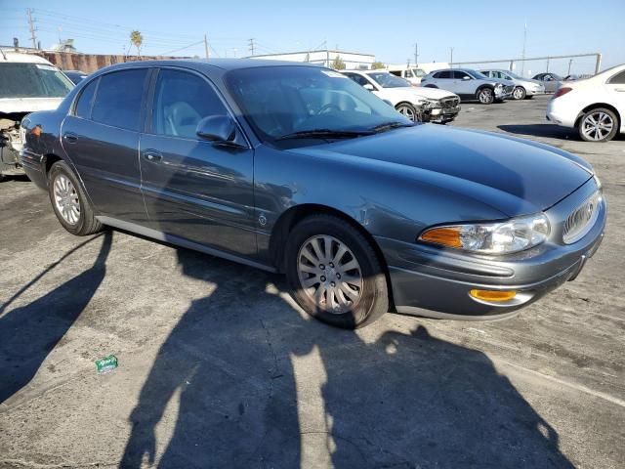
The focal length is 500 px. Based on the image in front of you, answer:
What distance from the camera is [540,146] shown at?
3.71 meters

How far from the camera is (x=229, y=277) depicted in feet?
12.9

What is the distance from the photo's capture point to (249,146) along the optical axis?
321 centimetres

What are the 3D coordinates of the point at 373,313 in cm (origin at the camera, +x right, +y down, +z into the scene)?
(36, 47, 294)

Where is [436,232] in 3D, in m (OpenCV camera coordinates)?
(0.64, -0.01, 2.56)

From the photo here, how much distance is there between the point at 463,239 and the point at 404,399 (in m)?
0.85

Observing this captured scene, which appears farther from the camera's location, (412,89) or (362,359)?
(412,89)

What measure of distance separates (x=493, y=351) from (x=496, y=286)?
21.8 inches

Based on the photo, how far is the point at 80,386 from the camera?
267 centimetres

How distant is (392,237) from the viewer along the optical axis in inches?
106

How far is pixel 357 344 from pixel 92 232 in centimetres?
318

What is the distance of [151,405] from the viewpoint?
2.48 meters

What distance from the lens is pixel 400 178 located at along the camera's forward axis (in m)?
2.71

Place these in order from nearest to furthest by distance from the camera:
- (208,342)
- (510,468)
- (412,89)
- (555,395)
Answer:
(510,468), (555,395), (208,342), (412,89)

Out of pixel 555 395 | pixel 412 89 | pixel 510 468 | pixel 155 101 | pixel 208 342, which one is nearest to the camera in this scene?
pixel 510 468

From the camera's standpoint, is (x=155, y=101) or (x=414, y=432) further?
(x=155, y=101)

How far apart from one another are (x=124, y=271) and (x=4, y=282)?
36.3 inches

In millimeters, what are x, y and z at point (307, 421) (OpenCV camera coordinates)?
(-25, 876, 2326)

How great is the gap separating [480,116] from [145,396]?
1520cm

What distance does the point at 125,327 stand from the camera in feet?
10.7

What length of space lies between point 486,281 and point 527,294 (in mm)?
258

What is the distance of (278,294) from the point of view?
3590mm

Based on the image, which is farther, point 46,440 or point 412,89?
point 412,89
